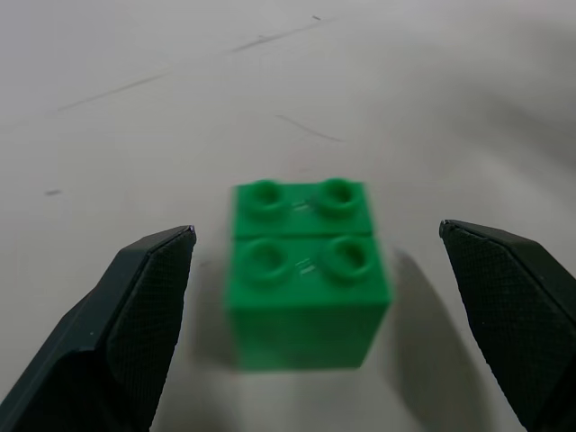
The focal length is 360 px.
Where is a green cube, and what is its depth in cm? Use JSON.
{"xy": [309, 297], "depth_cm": 7.4}
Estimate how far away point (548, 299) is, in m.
0.061
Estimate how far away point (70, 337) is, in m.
0.056
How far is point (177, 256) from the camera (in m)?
0.089
